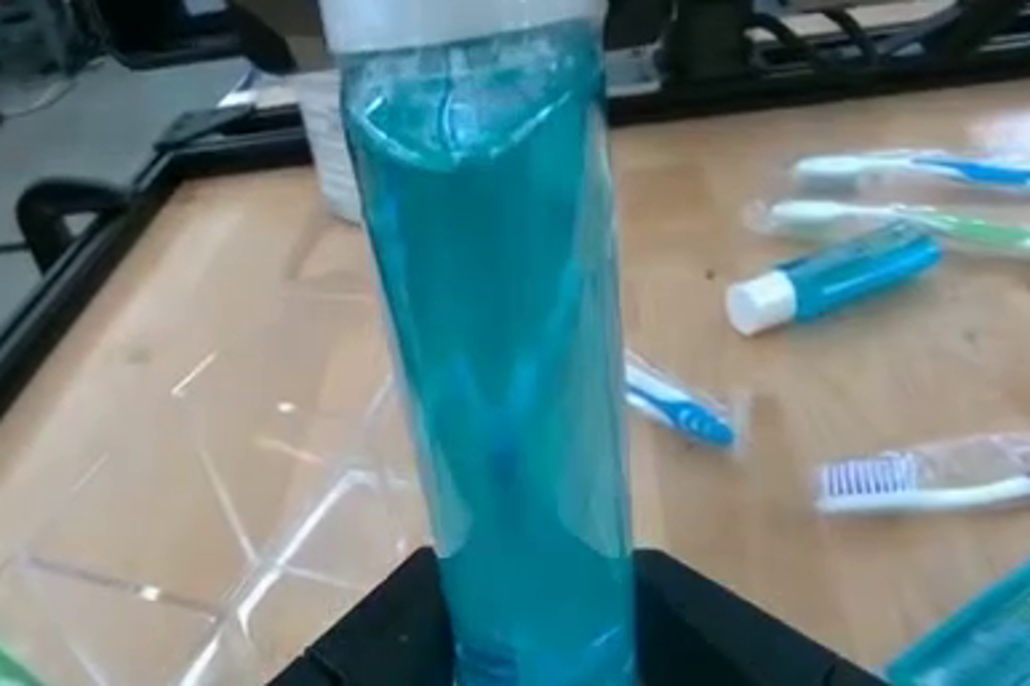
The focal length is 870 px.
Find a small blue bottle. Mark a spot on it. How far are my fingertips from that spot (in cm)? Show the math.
Where the fingertips would meet: pixel (537, 578), depth ≈ 11.0 cm
Small blue bottle: pixel (868, 262), depth ≈ 35.9 cm
Ahead = object depth − fingertip depth = 35.9 − 11.0 = 24.9 cm
Right of the fingertips ≈ 16.1 cm
Down from the fingertips ≈ -8.8 cm
Straight-line distance = √(ahead² + right² + down²) = √(24.9² + 16.1² + (-8.8)²) = 30.9 cm
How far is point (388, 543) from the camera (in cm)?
30.2
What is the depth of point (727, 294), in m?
0.386
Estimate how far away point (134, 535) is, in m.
0.329
